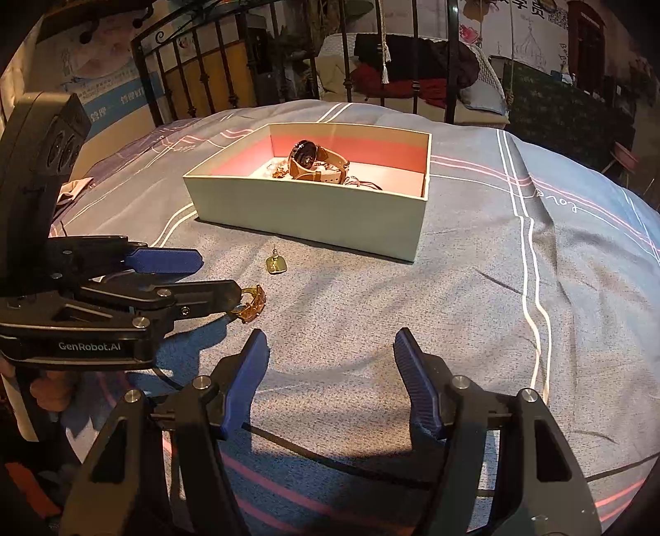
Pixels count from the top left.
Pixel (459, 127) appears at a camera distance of thirty-five centimetres.
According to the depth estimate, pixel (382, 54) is fifty-seven centimetres from the camera.
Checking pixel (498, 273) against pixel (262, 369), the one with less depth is pixel (262, 369).
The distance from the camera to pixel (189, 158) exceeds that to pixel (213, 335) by twenty centimetres.
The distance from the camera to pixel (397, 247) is sixteen centimetres.
